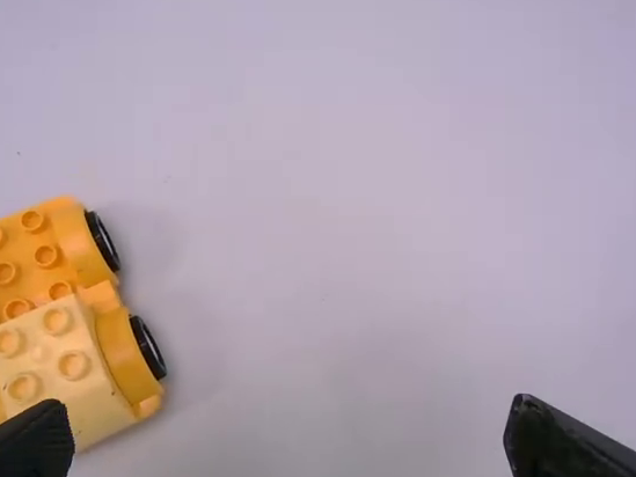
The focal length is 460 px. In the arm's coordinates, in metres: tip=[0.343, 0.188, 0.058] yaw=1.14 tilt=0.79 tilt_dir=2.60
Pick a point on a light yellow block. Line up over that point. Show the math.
Light yellow block: pixel (60, 362)
Spot straight below the gripper: (263, 419)
Offset right in the picture: about -0.067 m
Offset up in the picture: about 0.018 m
Picture right, in the arm's axes = (cos(yaw), sin(yaw)) = (cos(1.14), sin(1.14)) = (0.418, 0.909)
Picture up, in the arm's axes = (-sin(yaw), cos(yaw)) = (-0.909, 0.418)
Move = offset right * picture right + offset up * picture up = -0.067 * (0.418, 0.909) + 0.018 * (-0.909, 0.418) = (-0.044, -0.053) m
Goal = tip + move = (0.343, 0.188) + (-0.044, -0.053) = (0.299, 0.135) m
Length of the move = sqrt((-0.044)^2 + (-0.053)^2) = 0.069 m
Lined up before moving (within 0.02 m)? 0.069 >= 0.02, so no
